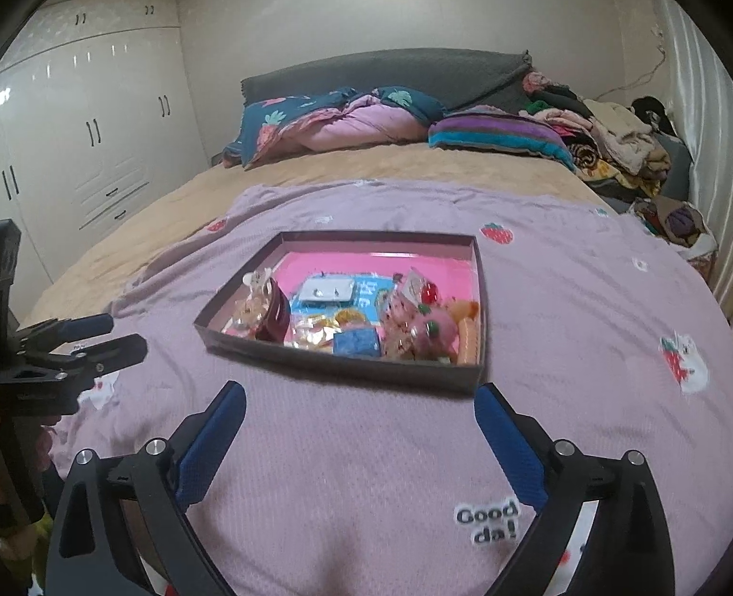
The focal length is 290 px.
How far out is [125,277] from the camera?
1.723ft

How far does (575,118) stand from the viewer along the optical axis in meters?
1.043

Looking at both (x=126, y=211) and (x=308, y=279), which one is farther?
(x=126, y=211)

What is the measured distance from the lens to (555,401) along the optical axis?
205 millimetres

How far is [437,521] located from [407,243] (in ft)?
1.131

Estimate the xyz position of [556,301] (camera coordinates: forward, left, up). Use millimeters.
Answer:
(301, -229, -2)

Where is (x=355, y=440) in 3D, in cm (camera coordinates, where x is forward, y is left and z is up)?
(21.1, 0.9, -11.2)

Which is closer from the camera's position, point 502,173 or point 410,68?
point 502,173

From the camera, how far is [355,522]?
0.518 feet

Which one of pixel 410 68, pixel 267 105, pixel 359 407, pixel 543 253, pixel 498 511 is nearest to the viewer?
pixel 498 511

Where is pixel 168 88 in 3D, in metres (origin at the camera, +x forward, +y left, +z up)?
(1.681, 1.790, 1.937)

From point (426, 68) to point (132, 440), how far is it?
220.5cm

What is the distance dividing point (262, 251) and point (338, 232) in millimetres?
119

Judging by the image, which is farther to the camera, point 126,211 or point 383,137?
point 126,211

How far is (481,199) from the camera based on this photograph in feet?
1.851

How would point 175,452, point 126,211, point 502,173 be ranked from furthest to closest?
point 126,211
point 502,173
point 175,452

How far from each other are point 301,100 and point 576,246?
137.1 centimetres

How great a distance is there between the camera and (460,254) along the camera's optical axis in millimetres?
394

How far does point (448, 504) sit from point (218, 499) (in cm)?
17.5

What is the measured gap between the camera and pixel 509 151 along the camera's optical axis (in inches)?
37.80

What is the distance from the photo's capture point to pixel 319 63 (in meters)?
1.613

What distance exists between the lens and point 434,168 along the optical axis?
2.672ft

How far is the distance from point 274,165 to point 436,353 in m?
1.248
